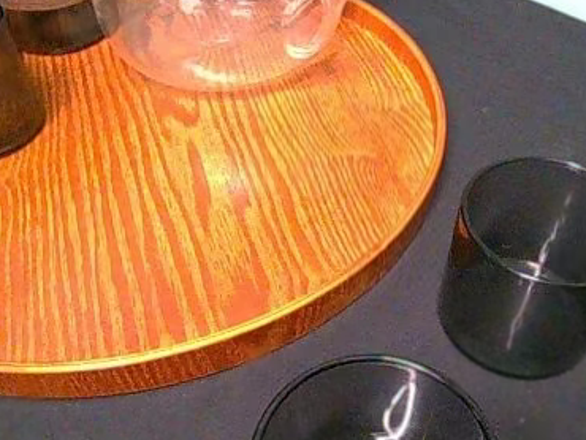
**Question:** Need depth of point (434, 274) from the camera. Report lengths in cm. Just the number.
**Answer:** 26.8

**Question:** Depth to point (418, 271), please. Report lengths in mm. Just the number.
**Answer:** 269

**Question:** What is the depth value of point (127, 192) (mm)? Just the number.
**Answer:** 312

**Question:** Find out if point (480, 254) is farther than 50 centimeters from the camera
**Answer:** No.

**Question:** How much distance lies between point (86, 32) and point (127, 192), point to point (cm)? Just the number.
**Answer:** 14.1

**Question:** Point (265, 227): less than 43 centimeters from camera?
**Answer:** Yes.

